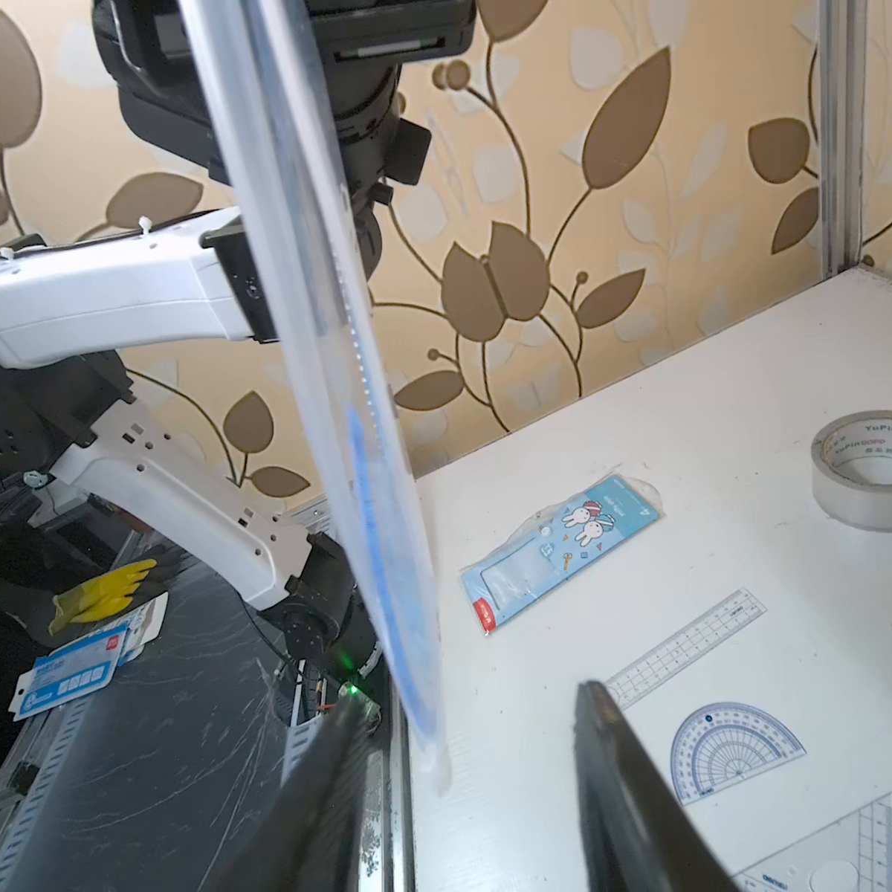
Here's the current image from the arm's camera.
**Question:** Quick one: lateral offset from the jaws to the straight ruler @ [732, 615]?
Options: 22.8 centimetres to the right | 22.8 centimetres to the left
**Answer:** 22.8 centimetres to the right

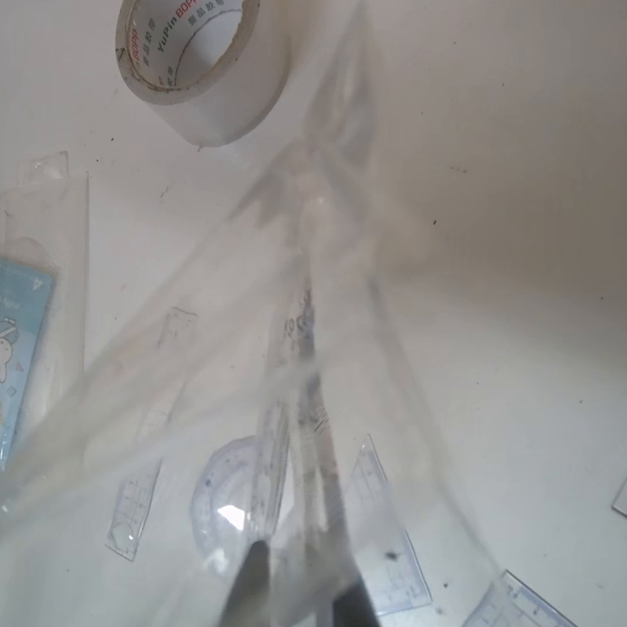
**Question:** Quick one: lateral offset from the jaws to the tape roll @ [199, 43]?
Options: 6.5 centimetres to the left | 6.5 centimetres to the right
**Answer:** 6.5 centimetres to the left

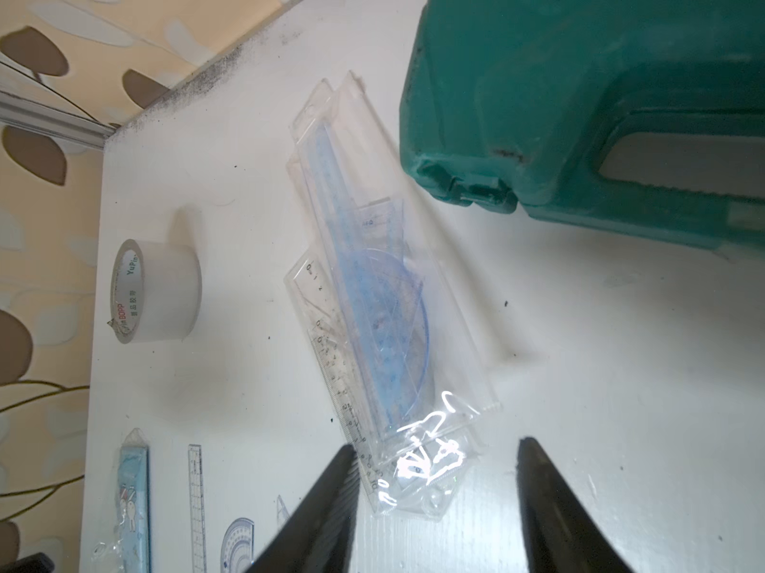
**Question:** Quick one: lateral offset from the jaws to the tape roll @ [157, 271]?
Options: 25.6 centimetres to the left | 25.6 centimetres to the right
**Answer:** 25.6 centimetres to the left

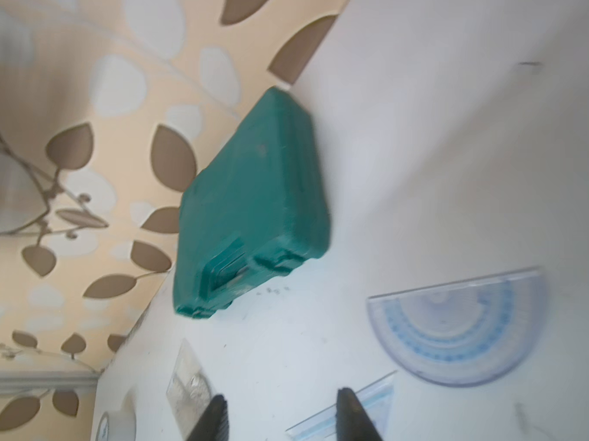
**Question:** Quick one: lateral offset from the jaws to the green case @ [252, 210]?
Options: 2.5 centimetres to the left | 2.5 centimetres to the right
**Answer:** 2.5 centimetres to the left

